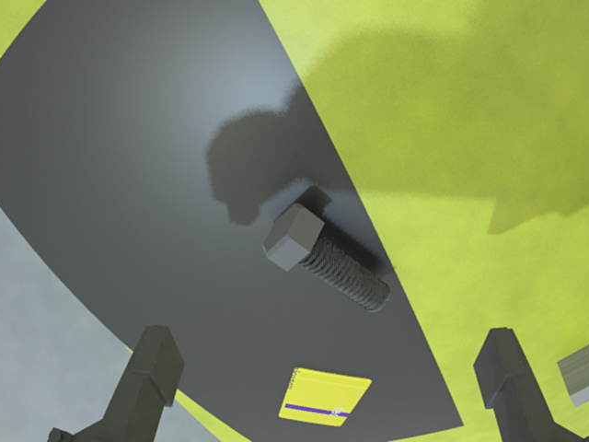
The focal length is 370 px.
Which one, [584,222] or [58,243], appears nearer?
[584,222]

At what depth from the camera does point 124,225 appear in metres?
0.180

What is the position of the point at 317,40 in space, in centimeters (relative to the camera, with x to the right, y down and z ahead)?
(0.7, -6.4, 11.9)

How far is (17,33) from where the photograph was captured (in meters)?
0.125

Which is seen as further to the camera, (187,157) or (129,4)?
(187,157)

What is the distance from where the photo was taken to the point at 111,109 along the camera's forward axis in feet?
0.471

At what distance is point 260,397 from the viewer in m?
0.266

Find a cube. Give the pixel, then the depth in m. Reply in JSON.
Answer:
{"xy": [583, 375], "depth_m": 0.185}

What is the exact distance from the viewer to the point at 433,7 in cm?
10.6

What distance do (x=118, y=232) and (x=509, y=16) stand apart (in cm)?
20.5

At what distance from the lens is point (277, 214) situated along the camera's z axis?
164 mm

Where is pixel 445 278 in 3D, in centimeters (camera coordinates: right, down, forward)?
(7.6, 2.9, 17.4)

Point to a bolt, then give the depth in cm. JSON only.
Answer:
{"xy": [323, 258], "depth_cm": 15.1}

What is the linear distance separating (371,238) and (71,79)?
155 millimetres

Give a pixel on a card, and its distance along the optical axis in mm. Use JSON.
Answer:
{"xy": [322, 396], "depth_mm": 253}

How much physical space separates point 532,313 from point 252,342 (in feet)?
0.567

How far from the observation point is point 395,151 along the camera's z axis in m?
0.140

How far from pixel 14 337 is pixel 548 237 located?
632 millimetres

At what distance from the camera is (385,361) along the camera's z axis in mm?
220

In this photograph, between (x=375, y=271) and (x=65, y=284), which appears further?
(x=65, y=284)
